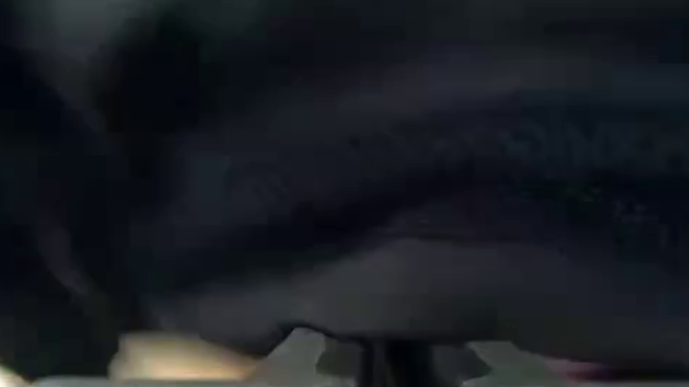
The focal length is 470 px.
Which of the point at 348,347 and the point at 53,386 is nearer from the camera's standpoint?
the point at 53,386

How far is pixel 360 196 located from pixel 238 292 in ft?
0.096

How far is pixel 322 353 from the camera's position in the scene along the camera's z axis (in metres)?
0.065

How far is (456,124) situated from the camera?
0.248 ft

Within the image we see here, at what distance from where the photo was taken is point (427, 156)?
76 millimetres

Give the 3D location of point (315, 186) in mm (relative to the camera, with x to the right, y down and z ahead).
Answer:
(-5, -1, 80)

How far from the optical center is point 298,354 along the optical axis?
63mm

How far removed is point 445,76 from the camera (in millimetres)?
76

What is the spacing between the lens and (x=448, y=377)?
61 millimetres

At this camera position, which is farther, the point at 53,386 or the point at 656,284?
the point at 656,284

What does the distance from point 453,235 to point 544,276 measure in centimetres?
1.6

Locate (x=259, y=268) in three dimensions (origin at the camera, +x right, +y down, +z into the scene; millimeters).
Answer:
(-15, 14, 84)

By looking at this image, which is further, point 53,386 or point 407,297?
point 407,297

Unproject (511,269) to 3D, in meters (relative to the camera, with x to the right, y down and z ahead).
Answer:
(0.027, 0.012, 0.075)

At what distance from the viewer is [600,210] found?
2.95 inches

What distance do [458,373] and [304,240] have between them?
34 mm

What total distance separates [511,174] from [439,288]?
2.2 centimetres

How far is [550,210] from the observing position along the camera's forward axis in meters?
0.075

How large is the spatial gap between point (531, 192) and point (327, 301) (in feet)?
0.124

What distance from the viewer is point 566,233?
0.075 m
